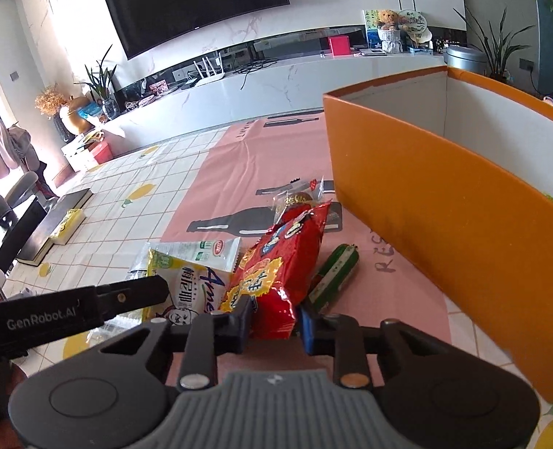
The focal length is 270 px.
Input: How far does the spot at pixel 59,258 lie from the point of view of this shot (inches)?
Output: About 13.5 inches
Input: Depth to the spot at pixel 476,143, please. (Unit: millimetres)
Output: About 279 millimetres
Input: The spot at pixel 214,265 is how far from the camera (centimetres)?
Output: About 24.3 centimetres
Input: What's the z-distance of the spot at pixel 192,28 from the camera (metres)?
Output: About 1.368 metres
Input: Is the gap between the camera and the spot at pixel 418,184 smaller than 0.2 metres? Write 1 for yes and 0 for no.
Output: 1
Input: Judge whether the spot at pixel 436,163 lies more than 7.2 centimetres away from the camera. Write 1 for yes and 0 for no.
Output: 1
